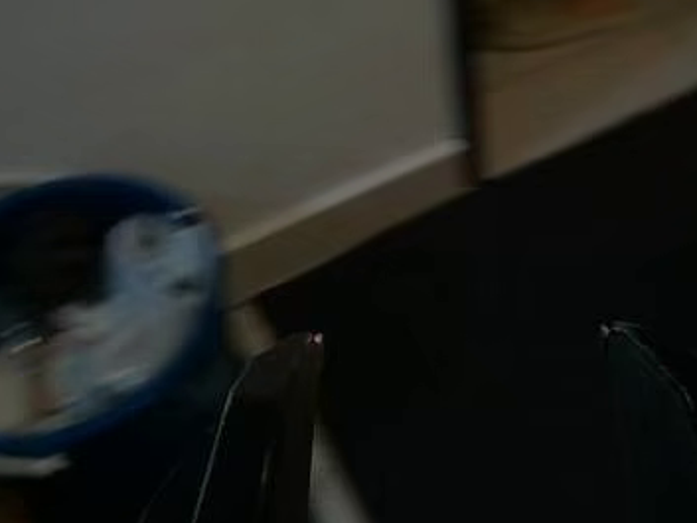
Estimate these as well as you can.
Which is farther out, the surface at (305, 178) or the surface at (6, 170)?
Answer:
The more distant is the surface at (305, 178).
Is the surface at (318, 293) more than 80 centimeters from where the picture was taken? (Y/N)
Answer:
Y
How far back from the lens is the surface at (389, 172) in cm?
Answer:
About 98.2 centimeters from the camera.
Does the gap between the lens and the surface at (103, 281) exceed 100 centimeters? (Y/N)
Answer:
N
